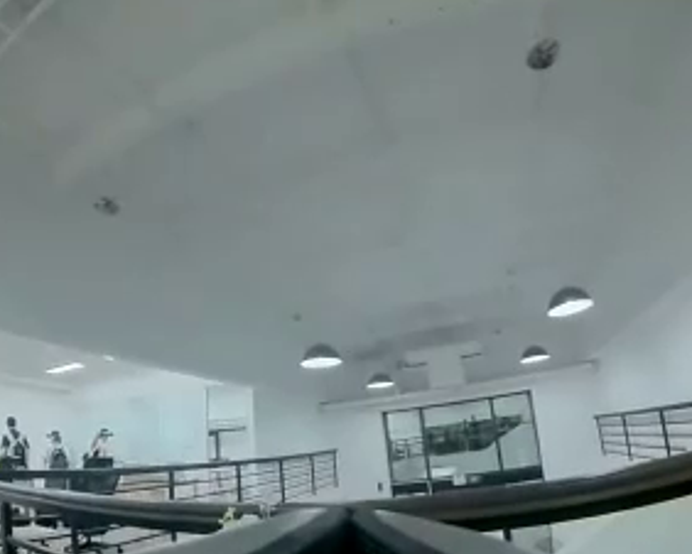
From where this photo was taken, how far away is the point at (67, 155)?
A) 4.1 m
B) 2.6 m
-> B
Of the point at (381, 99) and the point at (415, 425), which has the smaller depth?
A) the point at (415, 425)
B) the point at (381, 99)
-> B
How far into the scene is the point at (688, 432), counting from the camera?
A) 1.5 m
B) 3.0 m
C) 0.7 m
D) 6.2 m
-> B
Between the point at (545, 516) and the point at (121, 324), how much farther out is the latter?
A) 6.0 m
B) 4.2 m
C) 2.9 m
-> C
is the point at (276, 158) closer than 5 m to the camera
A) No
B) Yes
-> B
